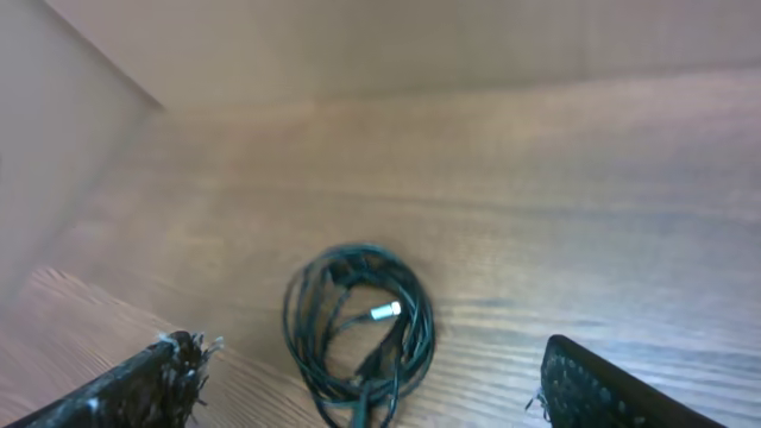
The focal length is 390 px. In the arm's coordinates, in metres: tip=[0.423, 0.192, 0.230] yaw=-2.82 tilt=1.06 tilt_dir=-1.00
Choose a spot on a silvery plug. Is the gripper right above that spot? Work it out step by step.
Silvery plug: pixel (383, 312)
Going straight down, the gripper lands at: (511, 426)
Error right in the image ~ -0.102 m
Error up in the image ~ 0.099 m
Image right, in the arm's axes = (cos(yaw), sin(yaw)) = (cos(-2.82), sin(-2.82)) = (-0.949, -0.316)
Image up, in the arm's axes = (-sin(yaw), cos(yaw)) = (0.316, -0.949)
Move = error right * image right + error up * image up = -0.102 * (-0.949, -0.316) + 0.099 * (0.316, -0.949) = (0.128, -0.062) m
Target = tip + move = (0.423, 0.192) + (0.128, -0.062) = (0.551, 0.130) m
Length of the move = sqrt(0.128**2 + (-0.062)**2) = 0.142 m
Lined up (within 0.02 m)? 0.142 >= 0.02, so no
